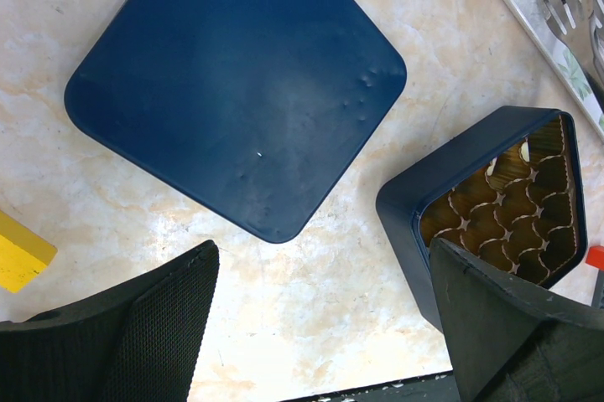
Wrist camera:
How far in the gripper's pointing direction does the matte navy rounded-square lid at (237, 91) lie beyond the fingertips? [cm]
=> 13.8 cm
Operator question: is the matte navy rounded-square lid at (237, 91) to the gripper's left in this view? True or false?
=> true
